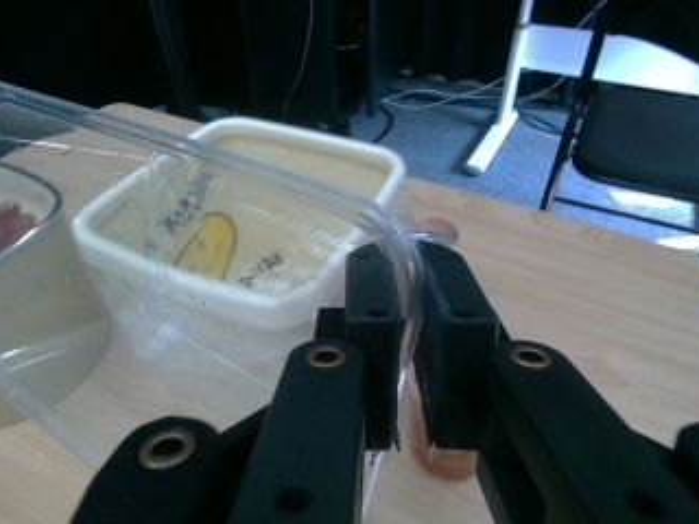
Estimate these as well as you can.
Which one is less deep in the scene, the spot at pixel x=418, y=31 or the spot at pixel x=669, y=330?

The spot at pixel x=669, y=330 sits closer.

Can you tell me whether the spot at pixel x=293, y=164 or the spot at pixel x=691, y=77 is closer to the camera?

The nearer one is the spot at pixel x=293, y=164.

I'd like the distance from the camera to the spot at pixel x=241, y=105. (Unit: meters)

Close to 1.71 m.

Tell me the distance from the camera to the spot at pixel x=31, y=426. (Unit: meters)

0.33 m or so.

